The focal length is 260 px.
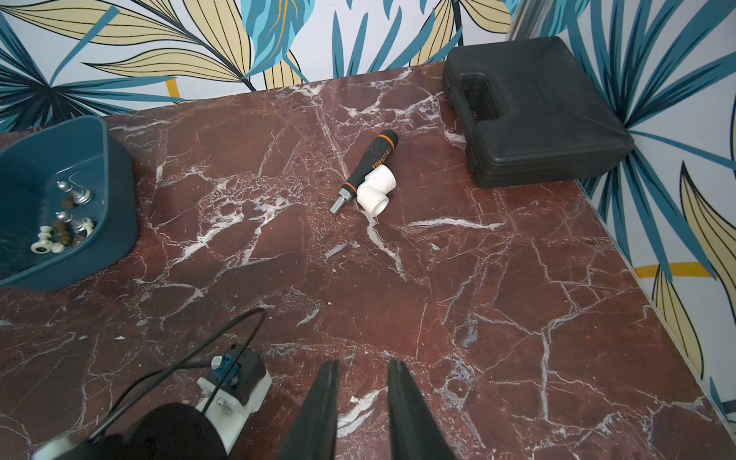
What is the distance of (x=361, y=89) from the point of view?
0.496 meters

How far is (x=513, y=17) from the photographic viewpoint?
0.488 metres

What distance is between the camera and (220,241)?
37.4 cm

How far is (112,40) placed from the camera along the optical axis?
0.433 metres

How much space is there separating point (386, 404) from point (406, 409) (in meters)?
0.246

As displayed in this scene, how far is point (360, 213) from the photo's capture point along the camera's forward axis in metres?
0.379

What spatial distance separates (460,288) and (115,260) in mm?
469

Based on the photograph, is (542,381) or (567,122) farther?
(567,122)

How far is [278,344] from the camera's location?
0.310 meters

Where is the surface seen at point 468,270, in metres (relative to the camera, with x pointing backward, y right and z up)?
(-0.333, 0.138, -0.052)

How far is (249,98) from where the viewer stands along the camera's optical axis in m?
0.505

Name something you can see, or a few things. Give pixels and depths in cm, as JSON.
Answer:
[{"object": "black hard case", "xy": [533, 116], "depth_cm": 34.9}, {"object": "teal storage box", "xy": [119, 199], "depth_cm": 36.2}, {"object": "white elbow fitting", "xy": [376, 190], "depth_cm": 35.7}, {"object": "black-handled screwdriver", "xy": [368, 167], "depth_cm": 38.2}]

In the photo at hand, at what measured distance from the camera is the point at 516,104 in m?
0.360

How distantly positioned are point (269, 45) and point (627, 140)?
565mm

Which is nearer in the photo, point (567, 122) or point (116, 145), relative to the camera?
point (567, 122)

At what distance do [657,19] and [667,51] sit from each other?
0.125 ft

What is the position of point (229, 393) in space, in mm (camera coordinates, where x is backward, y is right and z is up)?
(-196, -99, -118)

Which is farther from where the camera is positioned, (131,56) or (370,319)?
(131,56)
